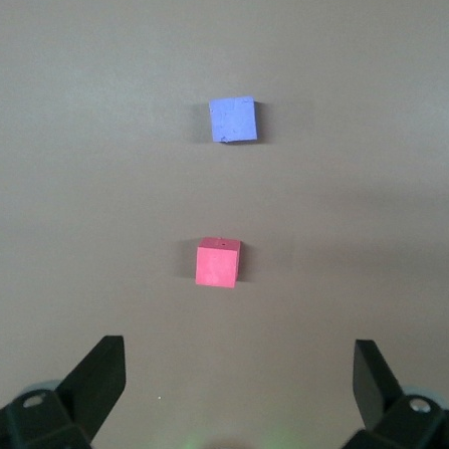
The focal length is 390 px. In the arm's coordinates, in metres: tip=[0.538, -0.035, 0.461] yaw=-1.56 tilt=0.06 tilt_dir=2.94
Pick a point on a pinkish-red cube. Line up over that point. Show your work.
Pinkish-red cube: pixel (217, 254)
Spot straight below the gripper: (261, 211)
Gap right in the image ≈ -0.066 m
Gap up in the image ≈ -0.056 m
Image right, in the arm's axes = (cos(yaw), sin(yaw)) = (cos(-1.56), sin(-1.56)) = (0.011, -1.000)
Image up, in the arm's axes = (-sin(yaw), cos(yaw)) = (1.000, 0.011)
Move = gap right × image right + gap up × image up = -0.066 × (0.011, -1.000) + (-0.056) × (1.000, 0.011) = (-0.057, 0.065) m
New position = tip + move = (0.538, -0.035) + (-0.057, 0.065) = (0.481, 0.030) m
Length of the move = √((-0.057)² + 0.065²) = 0.086 m
Lined up already (within 0.02 m)? 0.086 ≥ 0.02, so no
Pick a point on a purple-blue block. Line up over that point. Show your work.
Purple-blue block: pixel (231, 114)
Spot straight below the gripper: (261, 211)
Gap right in the image ≈ -0.037 m
Gap up in the image ≈ 0.146 m
Image right, in the arm's axes = (cos(yaw), sin(yaw)) = (cos(-1.56), sin(-1.56)) = (0.011, -1.000)
Image up, in the arm's axes = (-sin(yaw), cos(yaw)) = (1.000, 0.011)
Move = gap right × image right + gap up × image up = -0.037 × (0.011, -1.000) + 0.146 × (1.000, 0.011) = (0.146, 0.039) m
New position = tip + move = (0.538, -0.035) + (0.146, 0.039) = (0.684, 0.004) m
Length of the move = √(0.146² + 0.039²) = 0.151 m
Lined up already (within 0.02 m)? 0.151 ≥ 0.02, so no
